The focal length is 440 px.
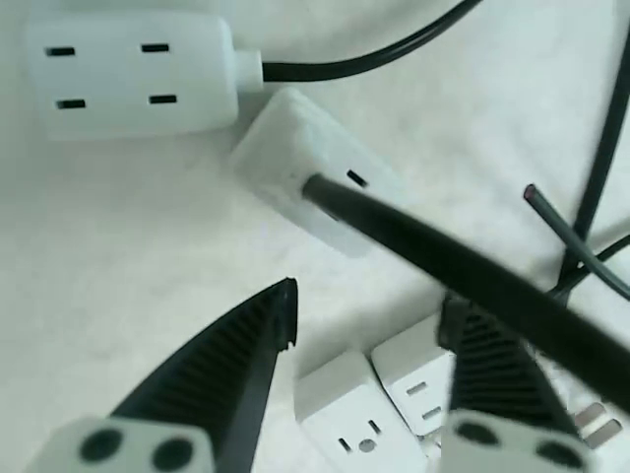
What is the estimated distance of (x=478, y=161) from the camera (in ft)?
0.481

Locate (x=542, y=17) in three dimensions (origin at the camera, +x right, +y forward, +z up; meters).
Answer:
(0.066, 0.136, 0.067)

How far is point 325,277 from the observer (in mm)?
152

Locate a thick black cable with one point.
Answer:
(472, 276)

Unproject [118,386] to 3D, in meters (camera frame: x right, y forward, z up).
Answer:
(-0.072, 0.155, -0.052)

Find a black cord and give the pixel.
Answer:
[374,54]

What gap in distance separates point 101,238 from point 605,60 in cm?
16.9

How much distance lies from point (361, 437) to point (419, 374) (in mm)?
29

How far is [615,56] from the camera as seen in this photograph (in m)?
0.142

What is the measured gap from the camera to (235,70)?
11.8 centimetres

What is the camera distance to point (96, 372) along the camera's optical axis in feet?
0.500

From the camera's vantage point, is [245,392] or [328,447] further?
[328,447]

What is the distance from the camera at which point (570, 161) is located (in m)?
0.151

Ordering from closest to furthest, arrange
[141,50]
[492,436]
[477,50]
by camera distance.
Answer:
[492,436] → [141,50] → [477,50]

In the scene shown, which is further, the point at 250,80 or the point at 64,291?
the point at 64,291

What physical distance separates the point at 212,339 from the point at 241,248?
4.7 centimetres

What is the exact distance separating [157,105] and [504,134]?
106 mm

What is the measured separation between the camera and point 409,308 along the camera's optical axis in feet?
0.524

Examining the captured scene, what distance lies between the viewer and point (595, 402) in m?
0.182
